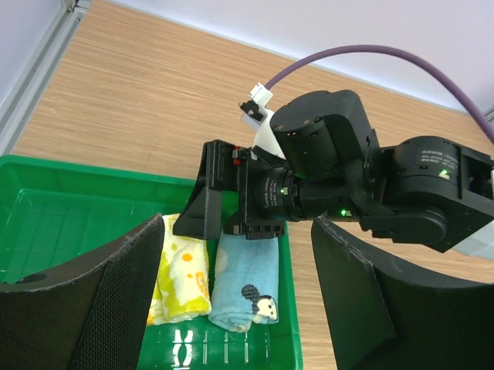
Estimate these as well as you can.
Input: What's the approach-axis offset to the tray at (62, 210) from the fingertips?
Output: 15.3 centimeters.
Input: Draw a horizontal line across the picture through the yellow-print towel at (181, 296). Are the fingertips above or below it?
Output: Above.
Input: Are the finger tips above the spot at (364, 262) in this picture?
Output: Yes.
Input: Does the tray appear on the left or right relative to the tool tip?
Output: Left.
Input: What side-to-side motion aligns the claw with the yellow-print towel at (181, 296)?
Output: Left 7.1 centimeters.
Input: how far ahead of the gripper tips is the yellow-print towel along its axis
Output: 4.1 centimeters.
